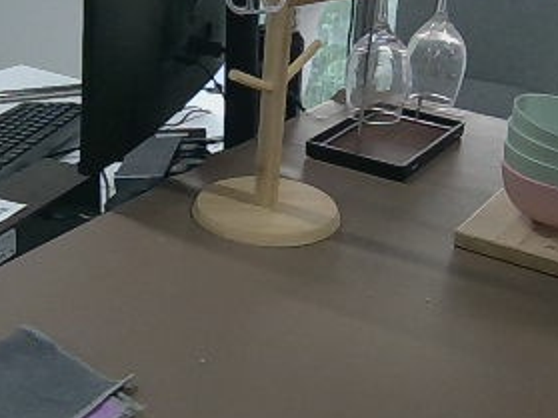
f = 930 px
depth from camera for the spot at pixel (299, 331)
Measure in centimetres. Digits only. 74.9
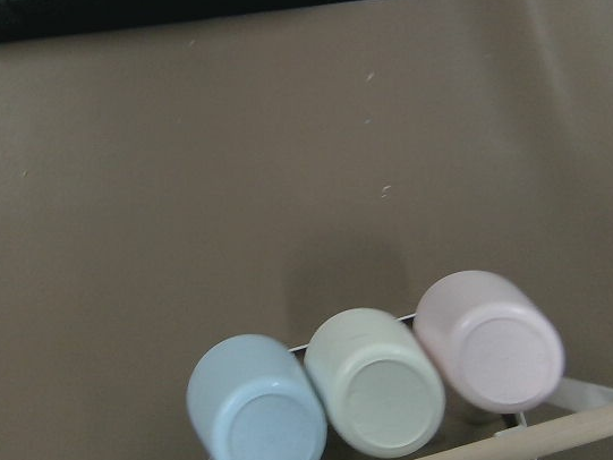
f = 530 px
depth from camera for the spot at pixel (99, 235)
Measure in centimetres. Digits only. 43.1
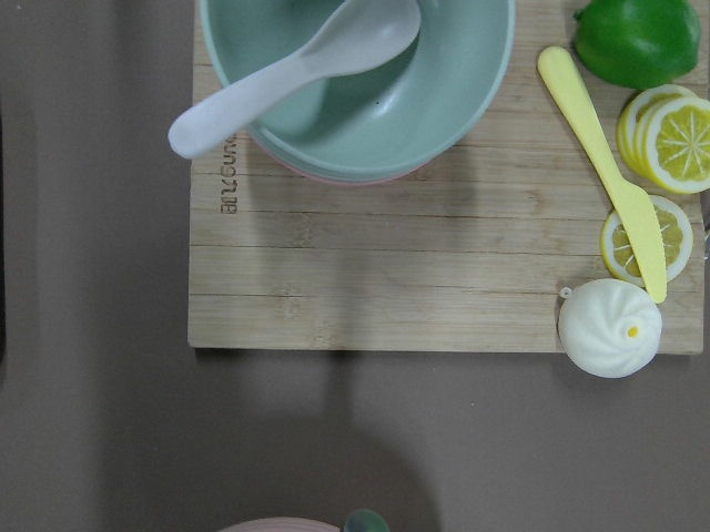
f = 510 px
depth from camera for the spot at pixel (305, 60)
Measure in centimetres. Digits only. 22.4
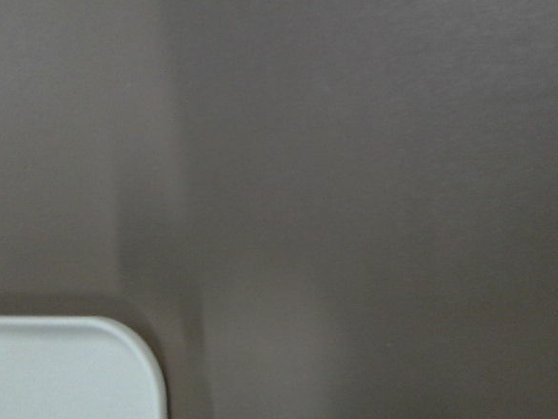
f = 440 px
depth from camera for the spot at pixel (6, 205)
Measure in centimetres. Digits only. 22.4
